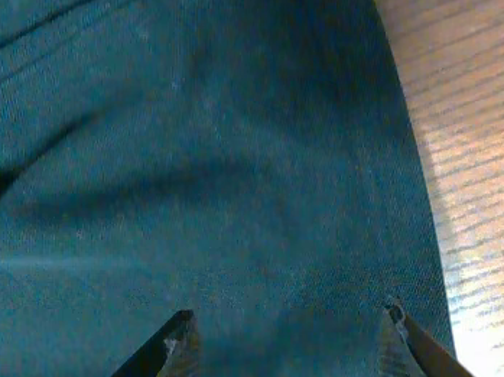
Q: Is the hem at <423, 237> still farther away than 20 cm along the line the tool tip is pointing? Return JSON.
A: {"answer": false}
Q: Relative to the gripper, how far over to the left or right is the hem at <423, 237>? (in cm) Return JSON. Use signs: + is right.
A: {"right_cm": 4.6}
